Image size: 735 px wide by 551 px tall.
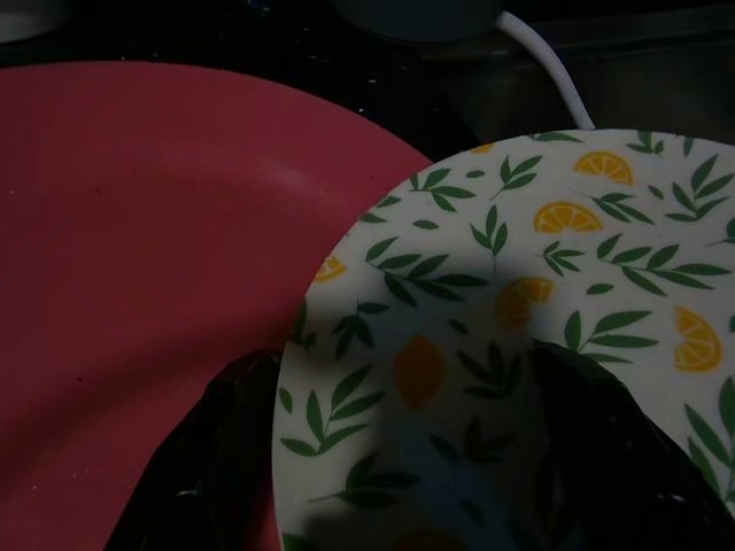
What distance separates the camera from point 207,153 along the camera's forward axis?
0.148 meters

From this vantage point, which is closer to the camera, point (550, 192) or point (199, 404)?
point (199, 404)

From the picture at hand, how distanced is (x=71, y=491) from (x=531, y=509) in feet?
0.309

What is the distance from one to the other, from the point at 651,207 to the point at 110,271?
0.491 feet

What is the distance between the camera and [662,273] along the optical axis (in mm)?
120

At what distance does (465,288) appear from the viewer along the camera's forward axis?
114 mm

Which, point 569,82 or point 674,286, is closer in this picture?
point 674,286

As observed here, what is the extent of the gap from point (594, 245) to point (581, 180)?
0.021 meters

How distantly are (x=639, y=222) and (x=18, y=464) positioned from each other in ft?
0.528

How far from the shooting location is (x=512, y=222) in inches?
4.94

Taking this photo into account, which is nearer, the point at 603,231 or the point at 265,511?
the point at 265,511

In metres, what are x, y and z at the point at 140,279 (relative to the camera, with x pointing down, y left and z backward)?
(0.002, 0.063, -0.124)

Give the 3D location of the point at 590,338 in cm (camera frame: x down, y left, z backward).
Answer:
(1.6, -5.2, -11.2)

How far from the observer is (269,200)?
0.145 m

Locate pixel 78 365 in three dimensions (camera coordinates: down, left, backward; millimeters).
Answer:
(22, 70, -108)

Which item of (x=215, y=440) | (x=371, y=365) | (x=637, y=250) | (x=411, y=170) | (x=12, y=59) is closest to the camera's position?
(x=215, y=440)

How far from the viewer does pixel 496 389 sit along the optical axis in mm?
102

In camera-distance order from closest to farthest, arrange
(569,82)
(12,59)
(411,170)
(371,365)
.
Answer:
(371,365)
(411,170)
(12,59)
(569,82)

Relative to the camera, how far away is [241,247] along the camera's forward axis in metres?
0.136

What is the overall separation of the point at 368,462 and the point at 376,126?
0.367 feet

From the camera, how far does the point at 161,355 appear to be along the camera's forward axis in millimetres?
114

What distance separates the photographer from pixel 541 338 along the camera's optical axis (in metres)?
0.111

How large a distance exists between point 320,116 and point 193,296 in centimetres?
7.5
